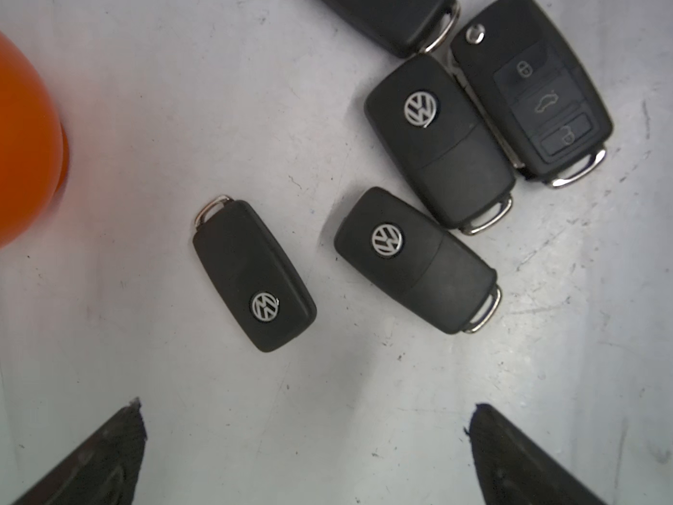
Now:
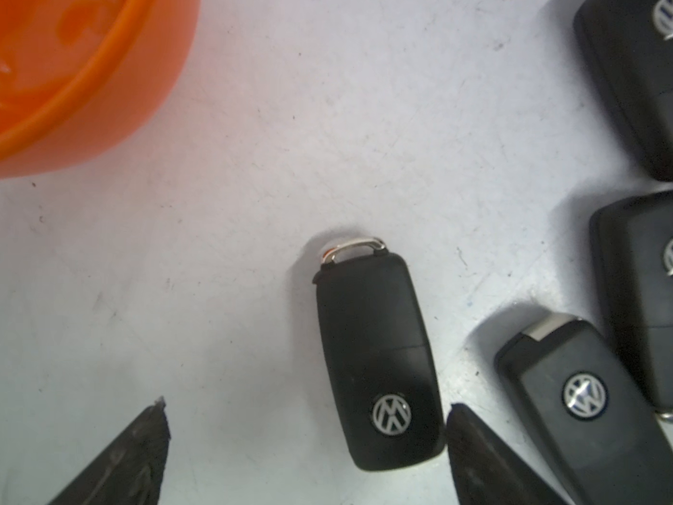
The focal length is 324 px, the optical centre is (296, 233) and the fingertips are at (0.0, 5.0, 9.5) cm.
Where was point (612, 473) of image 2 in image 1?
[431, 288]
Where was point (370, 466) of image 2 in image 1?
[269, 348]
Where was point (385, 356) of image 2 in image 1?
[247, 269]
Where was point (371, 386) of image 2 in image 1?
[245, 293]
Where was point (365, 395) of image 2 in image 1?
[244, 300]
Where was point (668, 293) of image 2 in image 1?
[419, 140]
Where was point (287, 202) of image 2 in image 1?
[170, 197]
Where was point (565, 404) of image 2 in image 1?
[376, 252]
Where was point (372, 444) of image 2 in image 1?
[261, 331]
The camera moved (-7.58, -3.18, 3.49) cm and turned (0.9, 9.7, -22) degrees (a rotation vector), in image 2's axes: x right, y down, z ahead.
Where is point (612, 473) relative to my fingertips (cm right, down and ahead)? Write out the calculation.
In image 1: (431, 288)
Lens distortion: small
Corrected for the turn = (431, 288) rotated by (-0.9, -9.7, 22) degrees = (343, 325)
Disparity in x = 343 - 612 = -269 px
Pixels from centre = 343 - 296 = 47 px
Depth = (focal length × move right - pixels from centre × move ahead) / disparity = (324 × (-7.58) - 47 × 3.49) / (-269) = (-2455.92 - 164.03) / (-269) = -2619.95 / (-269) = 9.7 cm
Right of the camera ≈ 9.5 cm
Down from the camera ≈ 6.8 cm
From the fingertips = (right, down, depth) - fingertips = (9.5, 6.8, 9.7) - (0.0, 5.0, 9.5) = (9.5, 1.8, 0.2) cm
If I closed now, would that point be between the fingertips? no
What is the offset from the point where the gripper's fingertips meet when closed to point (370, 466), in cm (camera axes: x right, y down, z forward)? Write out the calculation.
In image 1: (269, 348)
Lens distortion: small
Corrected for the turn = (269, 348) rotated by (-0.9, -9.7, 22) degrees = (169, 328)
Disparity in x = 169 - 370 = -201 px
Pixels from centre = 169 - 296 = -127 px
Depth = (focal length × move right - pixels from centre × move ahead) / disparity = (324 × (-7.58) - (-127) × 3.49) / (-201) = (-2455.92 - (-443.23)) / (-201) = -2012.69 / (-201) = 10.0 cm
Right of the camera ≈ 2.3 cm
Down from the camera ≈ 6.7 cm
From the fingertips = (right, down, depth) - fingertips = (2.3, 6.7, 10.0) - (0.0, 5.0, 9.5) = (2.3, 1.7, 0.5) cm
If I closed now, would that point be between the fingertips? maybe
